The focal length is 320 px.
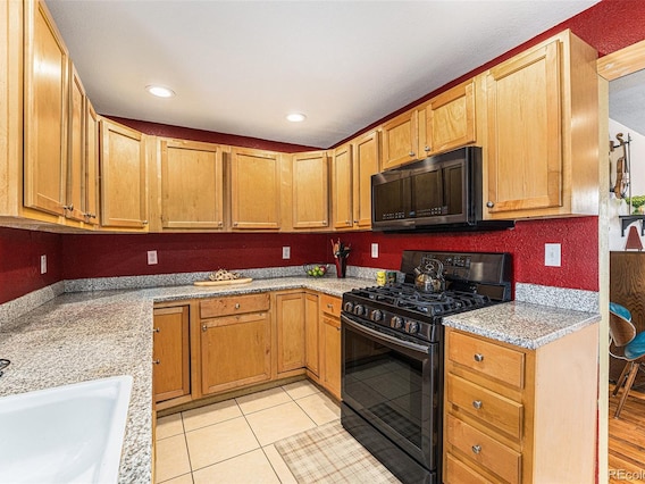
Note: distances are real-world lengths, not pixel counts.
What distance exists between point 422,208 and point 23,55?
6.67 feet

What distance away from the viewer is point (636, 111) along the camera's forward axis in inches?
115

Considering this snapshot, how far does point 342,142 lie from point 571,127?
7.88ft

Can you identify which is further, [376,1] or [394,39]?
[394,39]

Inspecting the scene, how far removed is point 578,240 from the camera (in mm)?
1752

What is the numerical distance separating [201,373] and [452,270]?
209 cm

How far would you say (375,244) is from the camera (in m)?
3.23

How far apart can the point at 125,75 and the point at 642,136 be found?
502 cm

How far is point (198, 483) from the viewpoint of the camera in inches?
71.4

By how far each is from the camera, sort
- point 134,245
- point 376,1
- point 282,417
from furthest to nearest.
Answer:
point 134,245 → point 282,417 → point 376,1

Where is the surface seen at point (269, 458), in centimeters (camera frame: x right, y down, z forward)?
(-33, 135, 202)

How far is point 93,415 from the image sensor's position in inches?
35.2

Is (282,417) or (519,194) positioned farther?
(282,417)

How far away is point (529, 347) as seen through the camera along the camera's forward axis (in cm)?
130

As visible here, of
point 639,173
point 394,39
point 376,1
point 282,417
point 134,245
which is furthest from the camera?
point 639,173

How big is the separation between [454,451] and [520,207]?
1.27 metres

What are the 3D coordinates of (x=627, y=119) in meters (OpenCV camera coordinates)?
(2.90, -1.16, 3.13)

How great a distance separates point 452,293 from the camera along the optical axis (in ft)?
7.05

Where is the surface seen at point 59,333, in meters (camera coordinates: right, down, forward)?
(-1.19, 0.42, 1.46)

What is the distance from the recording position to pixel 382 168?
2.66 metres

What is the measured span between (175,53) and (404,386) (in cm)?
237

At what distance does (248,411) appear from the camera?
2572mm
